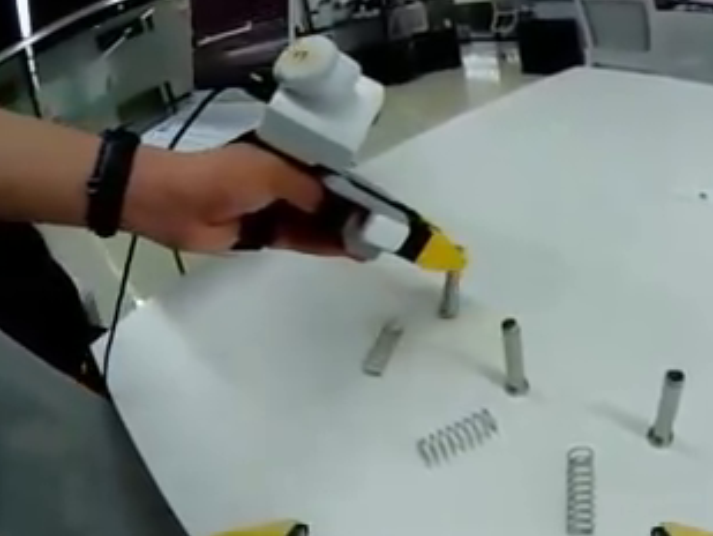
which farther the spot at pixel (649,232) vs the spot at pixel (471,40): the spot at pixel (471,40)
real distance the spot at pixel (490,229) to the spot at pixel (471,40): 532.1 cm
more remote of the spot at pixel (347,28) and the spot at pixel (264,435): the spot at pixel (347,28)
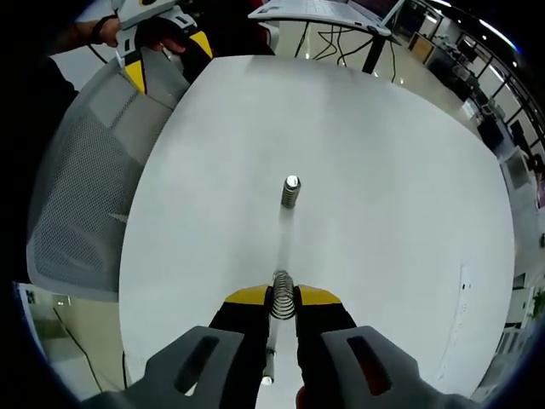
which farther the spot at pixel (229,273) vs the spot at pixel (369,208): the spot at pixel (369,208)
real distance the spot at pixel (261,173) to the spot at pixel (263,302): 16.5 cm
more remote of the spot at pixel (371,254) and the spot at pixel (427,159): the spot at pixel (427,159)
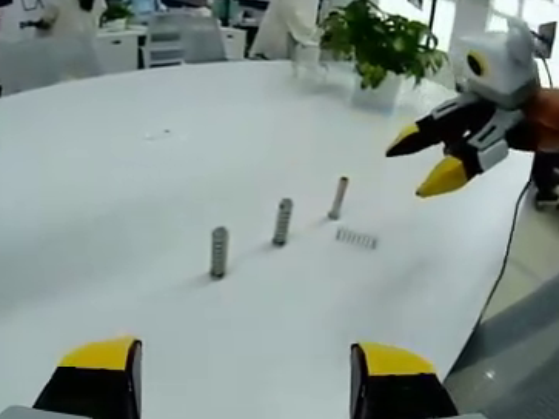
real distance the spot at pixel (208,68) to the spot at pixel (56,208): 94.0 cm
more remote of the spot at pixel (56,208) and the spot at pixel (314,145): the spot at pixel (314,145)
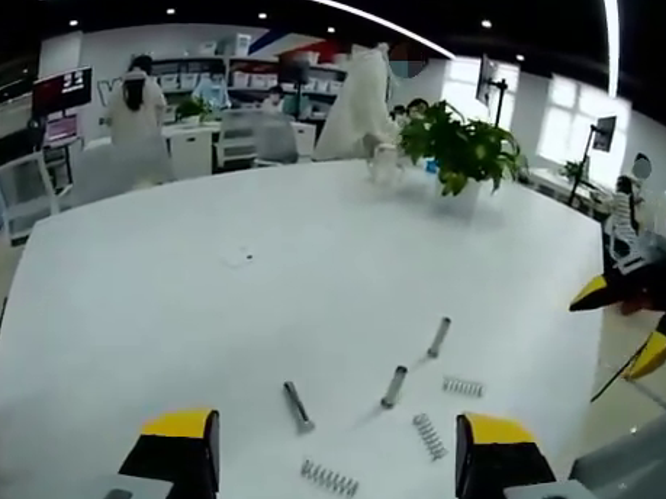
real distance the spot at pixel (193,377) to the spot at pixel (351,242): 41.7 cm
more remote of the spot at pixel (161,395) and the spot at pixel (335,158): the spot at pixel (335,158)
